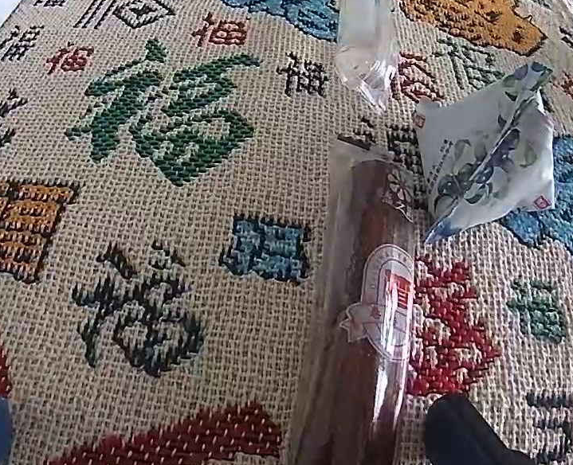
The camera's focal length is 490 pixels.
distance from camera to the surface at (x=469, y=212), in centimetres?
13.4 cm.
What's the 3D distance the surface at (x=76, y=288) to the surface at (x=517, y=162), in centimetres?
12.5 cm.
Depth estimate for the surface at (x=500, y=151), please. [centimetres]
12.6 cm.
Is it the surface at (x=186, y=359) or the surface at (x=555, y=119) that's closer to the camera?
The surface at (x=186, y=359).
